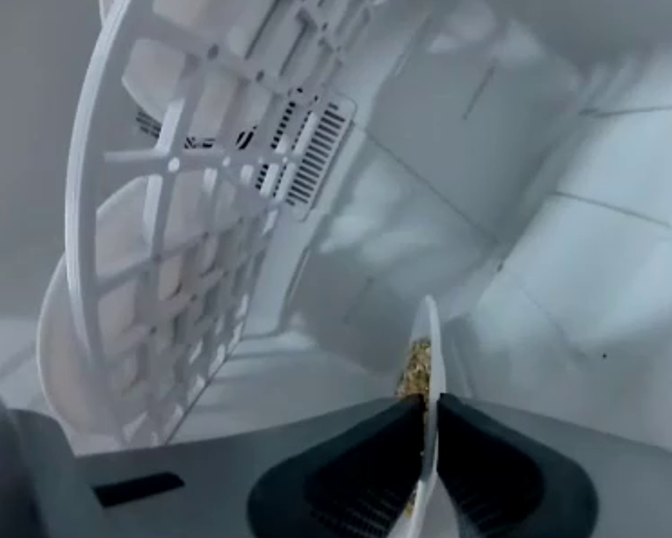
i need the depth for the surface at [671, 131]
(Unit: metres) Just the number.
0.054
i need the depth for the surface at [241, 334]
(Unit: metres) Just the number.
0.267
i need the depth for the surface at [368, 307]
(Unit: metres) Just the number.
0.243
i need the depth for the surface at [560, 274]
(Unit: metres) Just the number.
0.109
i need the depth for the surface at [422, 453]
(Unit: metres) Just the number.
0.096
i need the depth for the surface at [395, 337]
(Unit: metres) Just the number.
0.245
